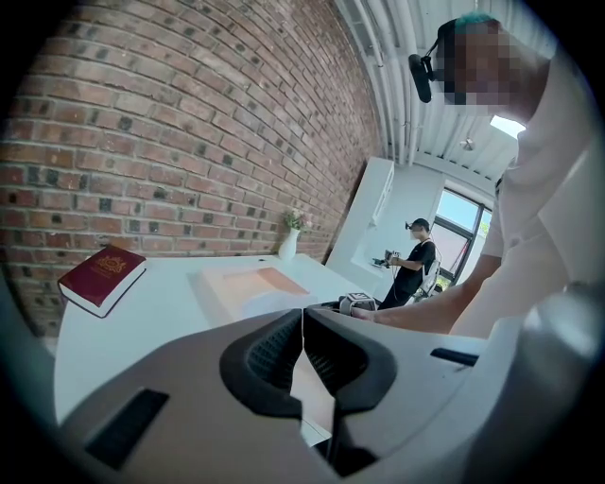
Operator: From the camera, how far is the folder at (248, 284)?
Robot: 522 millimeters
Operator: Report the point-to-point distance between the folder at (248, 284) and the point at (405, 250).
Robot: 2829 millimeters
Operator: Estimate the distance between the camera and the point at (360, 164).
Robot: 1503 millimeters
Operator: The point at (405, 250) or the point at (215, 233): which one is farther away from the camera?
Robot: the point at (405, 250)
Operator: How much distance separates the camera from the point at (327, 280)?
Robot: 881 millimeters
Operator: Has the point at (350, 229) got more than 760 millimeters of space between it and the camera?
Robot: yes
